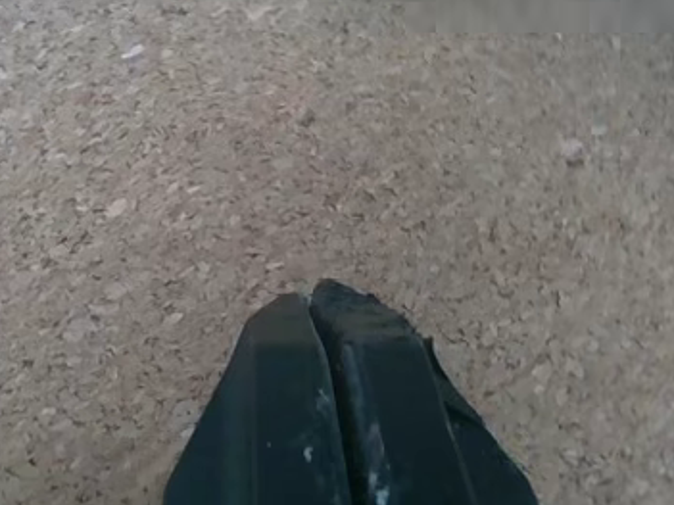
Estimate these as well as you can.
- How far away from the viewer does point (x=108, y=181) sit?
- 11.8 cm
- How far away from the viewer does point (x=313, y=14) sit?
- 14.6 cm
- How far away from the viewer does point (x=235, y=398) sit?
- 7.6 cm
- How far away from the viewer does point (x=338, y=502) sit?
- 6.2 cm
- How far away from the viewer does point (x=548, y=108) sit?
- 13.7 cm
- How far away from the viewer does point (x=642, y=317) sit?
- 11.4 cm
